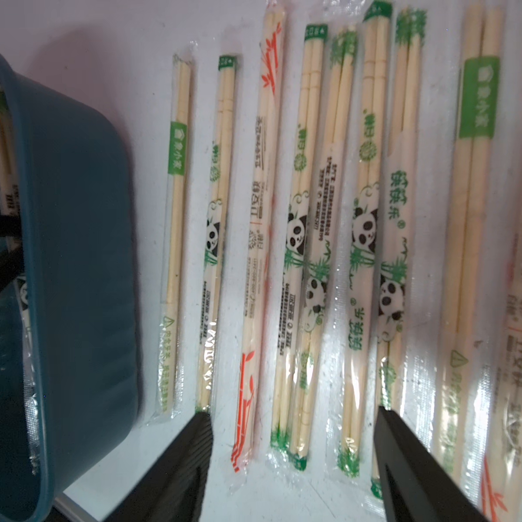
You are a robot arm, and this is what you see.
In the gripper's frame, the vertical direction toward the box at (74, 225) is up.
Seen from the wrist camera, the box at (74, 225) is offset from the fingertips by 12.0 cm to the left.
